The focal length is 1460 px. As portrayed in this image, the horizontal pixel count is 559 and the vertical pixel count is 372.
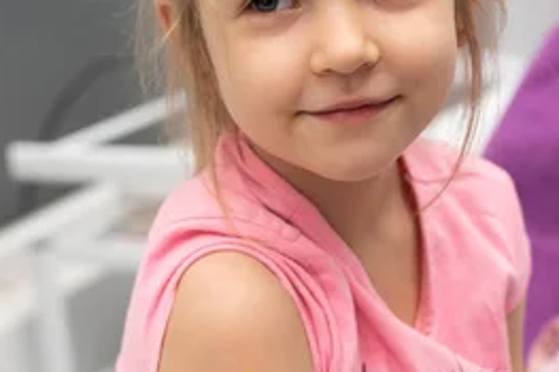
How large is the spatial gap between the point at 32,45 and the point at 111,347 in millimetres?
448

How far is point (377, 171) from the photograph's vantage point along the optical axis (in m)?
0.87

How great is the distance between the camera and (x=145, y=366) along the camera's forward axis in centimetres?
90

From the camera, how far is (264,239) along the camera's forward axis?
880 mm

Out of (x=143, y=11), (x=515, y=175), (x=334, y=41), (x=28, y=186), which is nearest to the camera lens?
(x=334, y=41)

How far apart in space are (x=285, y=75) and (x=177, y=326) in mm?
156

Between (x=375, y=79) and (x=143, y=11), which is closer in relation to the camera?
(x=375, y=79)

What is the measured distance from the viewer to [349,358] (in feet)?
2.91

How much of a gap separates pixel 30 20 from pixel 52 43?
0.17 feet

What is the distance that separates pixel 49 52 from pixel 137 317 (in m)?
1.12

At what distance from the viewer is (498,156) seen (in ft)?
5.10

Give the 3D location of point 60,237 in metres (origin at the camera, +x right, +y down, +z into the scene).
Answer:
(-0.27, 0.06, 1.80)

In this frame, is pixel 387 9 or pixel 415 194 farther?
pixel 415 194

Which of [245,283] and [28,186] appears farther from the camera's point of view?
[28,186]

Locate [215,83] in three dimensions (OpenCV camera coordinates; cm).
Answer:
(-4, -7, 94)

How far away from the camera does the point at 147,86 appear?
1.09 meters

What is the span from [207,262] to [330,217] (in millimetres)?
129

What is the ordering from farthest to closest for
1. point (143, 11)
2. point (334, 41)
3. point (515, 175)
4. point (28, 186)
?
point (28, 186) > point (515, 175) > point (143, 11) > point (334, 41)

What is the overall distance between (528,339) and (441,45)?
0.62 m

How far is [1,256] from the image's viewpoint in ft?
6.17

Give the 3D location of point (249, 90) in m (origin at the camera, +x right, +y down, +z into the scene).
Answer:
(-0.02, -0.06, 0.84)

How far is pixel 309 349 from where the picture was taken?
87 cm

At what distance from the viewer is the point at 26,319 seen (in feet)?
6.11
